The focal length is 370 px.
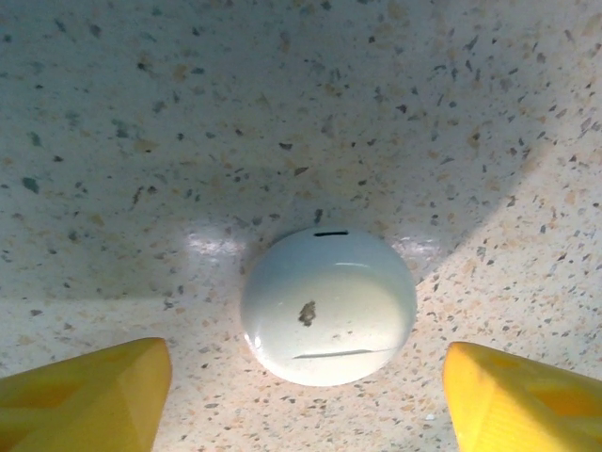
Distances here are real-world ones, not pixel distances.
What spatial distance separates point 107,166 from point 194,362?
69mm

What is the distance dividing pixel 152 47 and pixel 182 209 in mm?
39

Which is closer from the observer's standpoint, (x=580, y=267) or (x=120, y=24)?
(x=120, y=24)

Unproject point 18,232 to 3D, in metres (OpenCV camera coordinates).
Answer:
(-0.073, 0.002, 0.094)

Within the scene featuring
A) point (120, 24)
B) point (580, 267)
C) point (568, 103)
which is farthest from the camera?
point (580, 267)

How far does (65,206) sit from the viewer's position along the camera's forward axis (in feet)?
0.304

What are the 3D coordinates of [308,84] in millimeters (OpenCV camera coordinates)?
(2, -34, 87)

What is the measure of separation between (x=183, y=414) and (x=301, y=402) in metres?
0.043

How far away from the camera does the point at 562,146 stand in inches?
4.07

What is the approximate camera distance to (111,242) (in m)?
0.099

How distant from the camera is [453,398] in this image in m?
0.086

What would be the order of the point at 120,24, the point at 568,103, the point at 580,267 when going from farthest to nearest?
the point at 580,267
the point at 568,103
the point at 120,24

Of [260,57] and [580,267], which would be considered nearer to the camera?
[260,57]

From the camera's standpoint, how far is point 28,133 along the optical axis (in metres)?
0.084

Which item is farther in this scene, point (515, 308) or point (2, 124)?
point (515, 308)

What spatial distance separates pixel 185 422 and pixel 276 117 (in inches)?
4.49

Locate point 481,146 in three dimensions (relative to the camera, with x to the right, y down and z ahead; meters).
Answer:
(0.050, -0.022, 0.100)

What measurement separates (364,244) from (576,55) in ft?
0.236

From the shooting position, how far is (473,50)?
0.089m

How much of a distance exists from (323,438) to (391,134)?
12.3 centimetres

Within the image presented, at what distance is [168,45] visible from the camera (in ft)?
0.262

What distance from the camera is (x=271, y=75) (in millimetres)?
85

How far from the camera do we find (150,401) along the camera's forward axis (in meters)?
0.082
